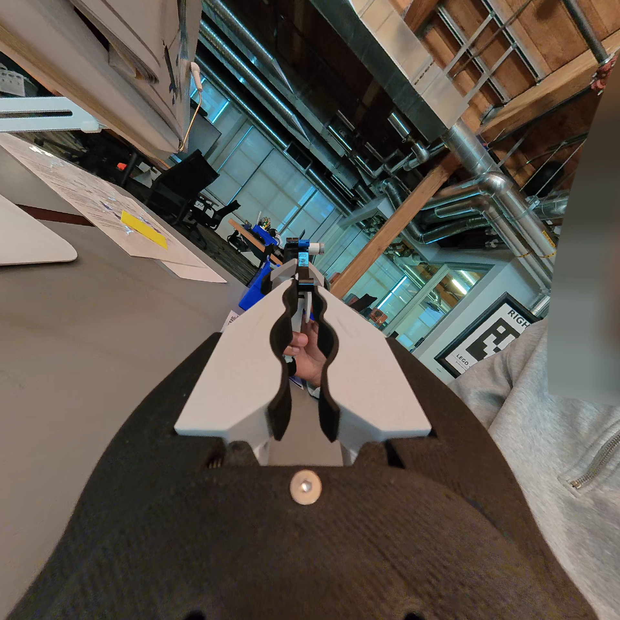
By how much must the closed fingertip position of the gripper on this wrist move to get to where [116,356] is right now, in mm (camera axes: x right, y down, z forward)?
(-134, 47, 27)

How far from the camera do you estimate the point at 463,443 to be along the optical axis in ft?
0.202

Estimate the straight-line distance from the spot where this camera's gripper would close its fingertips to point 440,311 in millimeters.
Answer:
4649

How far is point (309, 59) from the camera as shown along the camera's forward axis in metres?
3.754

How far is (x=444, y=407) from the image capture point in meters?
0.070

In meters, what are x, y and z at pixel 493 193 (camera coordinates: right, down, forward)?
(1.632, -1.036, 2.308)

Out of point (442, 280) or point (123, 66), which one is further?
point (442, 280)

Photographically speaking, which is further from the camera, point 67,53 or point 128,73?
point 128,73

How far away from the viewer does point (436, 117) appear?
2301 millimetres

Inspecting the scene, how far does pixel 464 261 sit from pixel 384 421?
14.316 feet

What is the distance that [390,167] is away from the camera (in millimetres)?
4062

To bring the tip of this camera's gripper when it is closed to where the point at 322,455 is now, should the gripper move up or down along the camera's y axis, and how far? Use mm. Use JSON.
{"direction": "down", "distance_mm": 162}

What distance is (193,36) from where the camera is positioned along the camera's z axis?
0.242 m

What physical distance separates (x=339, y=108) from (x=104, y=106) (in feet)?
16.640

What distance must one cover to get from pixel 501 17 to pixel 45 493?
3.543 meters

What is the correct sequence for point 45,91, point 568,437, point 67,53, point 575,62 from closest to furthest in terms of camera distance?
point 67,53 < point 568,437 < point 45,91 < point 575,62

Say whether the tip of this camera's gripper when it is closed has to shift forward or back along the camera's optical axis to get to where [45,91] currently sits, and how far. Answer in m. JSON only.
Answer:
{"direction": "forward", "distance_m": 1.619}

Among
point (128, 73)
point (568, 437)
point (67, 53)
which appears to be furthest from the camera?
point (568, 437)

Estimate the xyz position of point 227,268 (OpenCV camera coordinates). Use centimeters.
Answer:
(-122.4, -61.1, 386.1)

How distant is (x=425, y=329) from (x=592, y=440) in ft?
14.135

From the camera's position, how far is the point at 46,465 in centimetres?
10.7

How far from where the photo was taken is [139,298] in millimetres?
263

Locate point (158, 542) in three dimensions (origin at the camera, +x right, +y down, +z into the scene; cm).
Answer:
(-2.5, 3.9, 4.3)

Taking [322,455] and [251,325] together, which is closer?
[251,325]

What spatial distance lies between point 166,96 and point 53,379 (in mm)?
183

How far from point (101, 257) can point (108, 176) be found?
275.1 cm

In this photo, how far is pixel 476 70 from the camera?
101.65 inches
